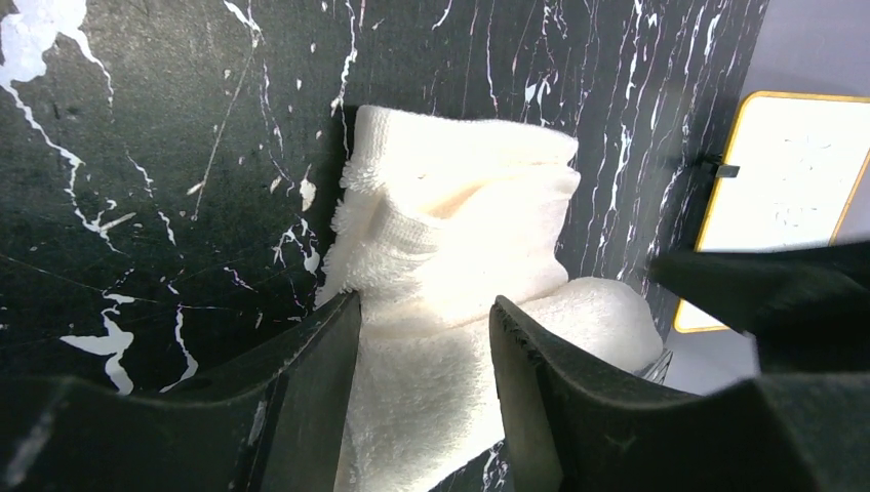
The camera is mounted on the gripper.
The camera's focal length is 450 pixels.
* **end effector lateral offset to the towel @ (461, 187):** Right by 1.4 centimeters.
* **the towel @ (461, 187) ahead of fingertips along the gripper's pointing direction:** 4.0 centimeters.
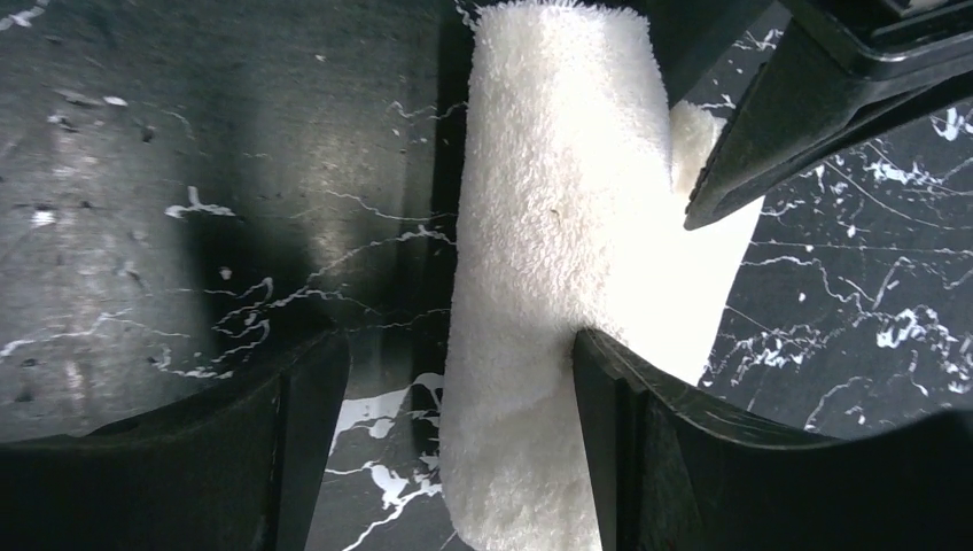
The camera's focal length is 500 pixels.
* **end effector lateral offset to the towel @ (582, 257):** Right by 3.6 centimeters.
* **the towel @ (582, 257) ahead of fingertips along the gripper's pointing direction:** 1.4 centimeters.
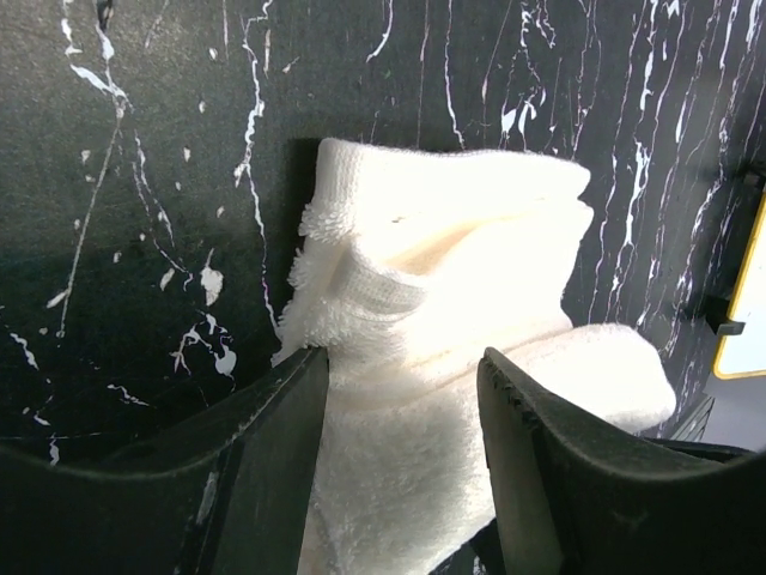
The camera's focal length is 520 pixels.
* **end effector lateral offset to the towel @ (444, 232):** Right by 1.4 centimeters.
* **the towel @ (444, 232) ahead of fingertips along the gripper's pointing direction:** 3.5 centimeters.
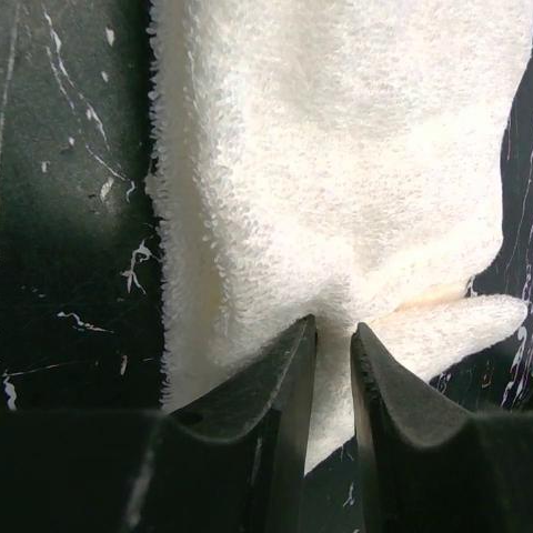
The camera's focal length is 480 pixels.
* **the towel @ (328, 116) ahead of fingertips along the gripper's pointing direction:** 3.4 centimeters.
